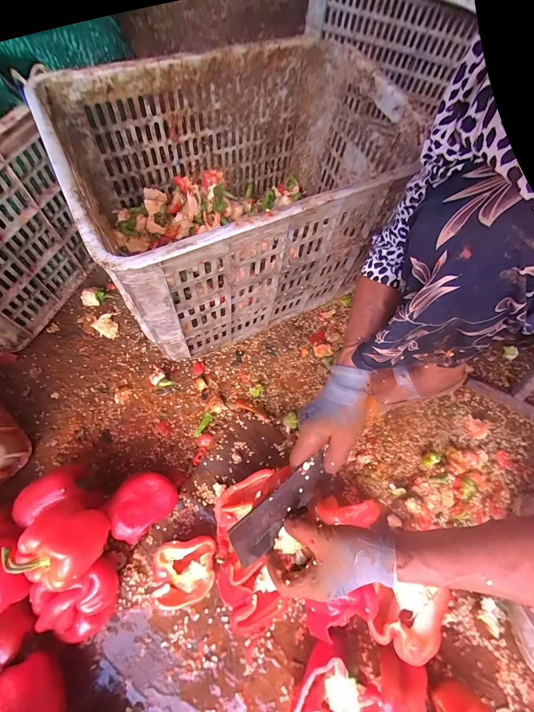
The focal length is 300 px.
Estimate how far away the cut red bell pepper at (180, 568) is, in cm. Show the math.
Endpoints: (177, 540), (177, 609)
True size ≈ 9.8 cm
Size in the image = 609 - 540 = 69 px
Depth = focal length * true size / size in the image = 300 * 9.8 / 69 = 42.6 cm
